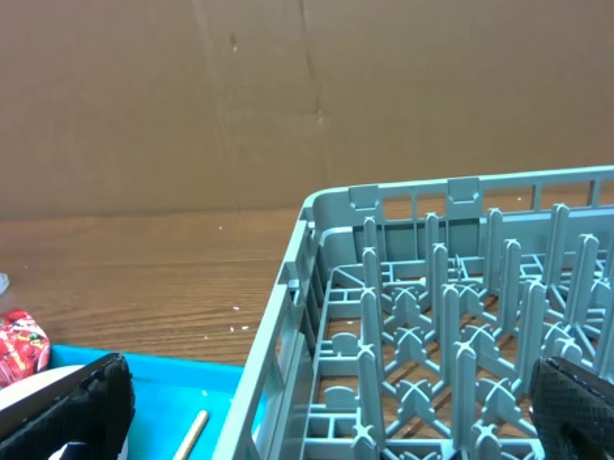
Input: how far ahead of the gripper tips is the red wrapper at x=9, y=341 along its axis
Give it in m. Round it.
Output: 0.23
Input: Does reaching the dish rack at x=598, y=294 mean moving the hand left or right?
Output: right
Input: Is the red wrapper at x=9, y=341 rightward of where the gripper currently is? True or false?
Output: False.
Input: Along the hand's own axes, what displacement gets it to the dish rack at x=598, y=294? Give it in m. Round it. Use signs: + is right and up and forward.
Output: [0.22, -0.13, 0.22]
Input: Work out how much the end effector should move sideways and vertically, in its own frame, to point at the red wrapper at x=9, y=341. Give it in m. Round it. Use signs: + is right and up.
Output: [-0.29, -0.18]
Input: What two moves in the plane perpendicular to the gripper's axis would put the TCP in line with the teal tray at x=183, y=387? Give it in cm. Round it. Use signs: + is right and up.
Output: [-12, -19]
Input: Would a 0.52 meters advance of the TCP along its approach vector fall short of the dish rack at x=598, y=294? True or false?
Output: False.
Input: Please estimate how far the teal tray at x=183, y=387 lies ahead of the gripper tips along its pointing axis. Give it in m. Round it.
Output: 0.18
